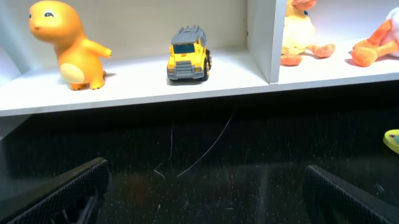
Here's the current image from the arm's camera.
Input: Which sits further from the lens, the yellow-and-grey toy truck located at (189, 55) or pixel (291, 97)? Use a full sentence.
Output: Of pixel (291, 97) and the yellow-and-grey toy truck located at (189, 55), the one with the larger depth is pixel (291, 97).
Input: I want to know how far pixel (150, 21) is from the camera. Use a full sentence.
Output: The camera sees pixel (150, 21) at a depth of 0.424 metres.
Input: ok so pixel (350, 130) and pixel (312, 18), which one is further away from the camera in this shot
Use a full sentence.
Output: Of pixel (350, 130) and pixel (312, 18), the camera is farther from pixel (312, 18).
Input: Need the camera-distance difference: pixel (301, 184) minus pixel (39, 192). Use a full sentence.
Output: Depth-wise, pixel (301, 184) exceeds pixel (39, 192) by 0.185 metres.
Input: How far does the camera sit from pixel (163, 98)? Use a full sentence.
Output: The distance between the lens and pixel (163, 98) is 0.299 metres.
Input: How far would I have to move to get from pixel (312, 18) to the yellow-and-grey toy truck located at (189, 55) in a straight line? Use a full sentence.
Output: The segment joining pixel (312, 18) and the yellow-and-grey toy truck located at (189, 55) has a length of 0.259 metres.
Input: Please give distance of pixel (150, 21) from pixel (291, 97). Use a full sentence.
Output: From pixel (150, 21) to pixel (291, 97) it is 0.334 metres.
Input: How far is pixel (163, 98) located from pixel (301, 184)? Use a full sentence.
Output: The estimated distance from pixel (301, 184) to pixel (163, 98) is 0.216 metres.
